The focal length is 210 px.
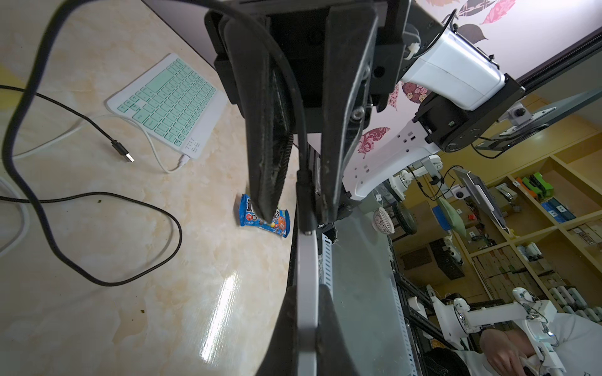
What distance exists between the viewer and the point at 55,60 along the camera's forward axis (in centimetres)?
30.7

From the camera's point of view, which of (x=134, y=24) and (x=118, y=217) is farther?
(x=134, y=24)

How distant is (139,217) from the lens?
28.7 cm

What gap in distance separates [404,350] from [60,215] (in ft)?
2.67

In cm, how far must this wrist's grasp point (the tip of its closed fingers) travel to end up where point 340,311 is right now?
47.5

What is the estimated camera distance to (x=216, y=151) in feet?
1.49

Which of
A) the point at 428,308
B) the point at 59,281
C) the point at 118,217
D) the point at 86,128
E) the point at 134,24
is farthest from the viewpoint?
the point at 428,308

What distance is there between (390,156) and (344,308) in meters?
0.36

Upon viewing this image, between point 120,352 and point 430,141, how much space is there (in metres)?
0.50

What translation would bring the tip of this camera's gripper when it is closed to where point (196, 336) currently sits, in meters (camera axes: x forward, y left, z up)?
(0.175, 0.138, -0.138)

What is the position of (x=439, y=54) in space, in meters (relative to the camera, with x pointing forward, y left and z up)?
(0.230, -0.149, 0.129)

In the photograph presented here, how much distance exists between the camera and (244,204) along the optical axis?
0.42 m

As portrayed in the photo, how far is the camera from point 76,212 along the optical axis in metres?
0.24

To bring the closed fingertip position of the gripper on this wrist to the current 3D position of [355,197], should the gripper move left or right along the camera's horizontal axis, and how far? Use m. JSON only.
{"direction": "right", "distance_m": 0.117}

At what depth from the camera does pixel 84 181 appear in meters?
0.26

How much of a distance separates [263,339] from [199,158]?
0.32 meters

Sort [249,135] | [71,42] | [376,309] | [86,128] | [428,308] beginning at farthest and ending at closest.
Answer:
[428,308], [376,309], [71,42], [86,128], [249,135]

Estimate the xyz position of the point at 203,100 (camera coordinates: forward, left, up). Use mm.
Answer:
(498, 236, 177)

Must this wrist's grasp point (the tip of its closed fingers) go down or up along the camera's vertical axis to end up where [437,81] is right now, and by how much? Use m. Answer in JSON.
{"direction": "up", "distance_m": 0.166}

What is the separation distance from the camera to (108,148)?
302 millimetres

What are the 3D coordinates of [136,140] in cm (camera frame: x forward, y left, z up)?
(33.7, 26.9, 5.9)

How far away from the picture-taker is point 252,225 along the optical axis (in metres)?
0.42

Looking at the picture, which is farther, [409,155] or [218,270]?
[409,155]

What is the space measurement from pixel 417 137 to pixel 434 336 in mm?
810

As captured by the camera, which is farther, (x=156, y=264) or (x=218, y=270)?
(x=218, y=270)

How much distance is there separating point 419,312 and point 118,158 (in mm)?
996

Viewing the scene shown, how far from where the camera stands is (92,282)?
0.742 feet
